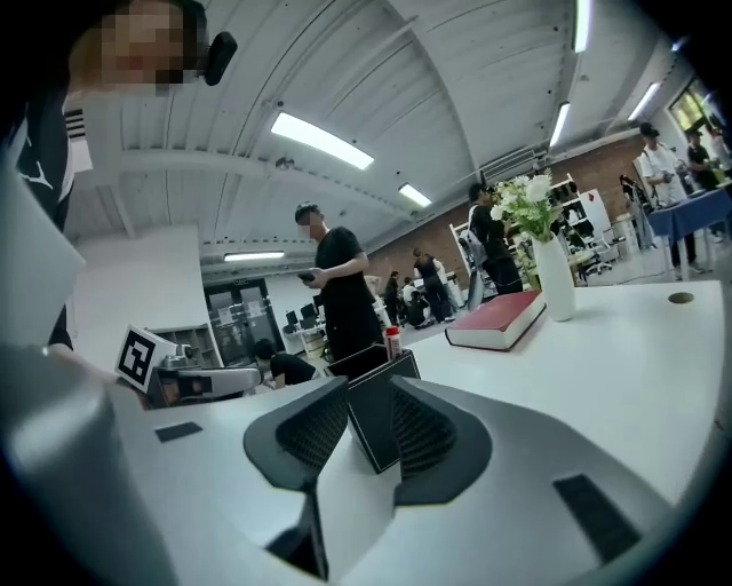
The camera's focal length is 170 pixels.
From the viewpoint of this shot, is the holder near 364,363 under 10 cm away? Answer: no
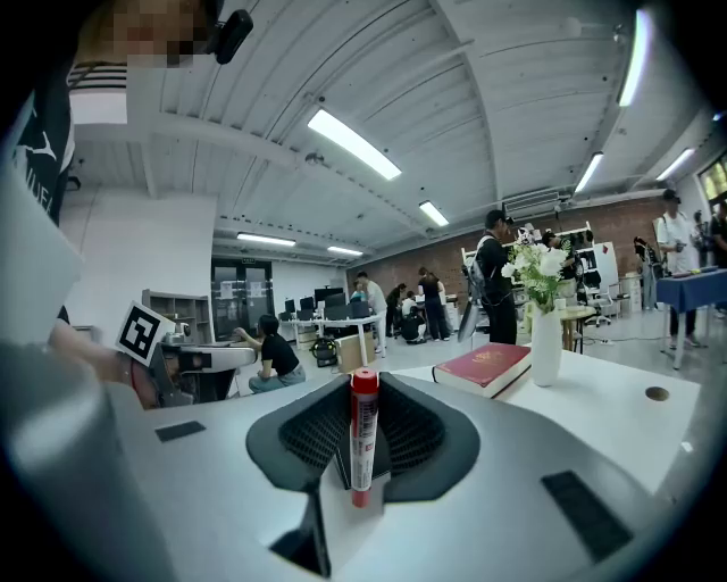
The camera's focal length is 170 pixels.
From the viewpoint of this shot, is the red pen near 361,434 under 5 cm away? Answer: no
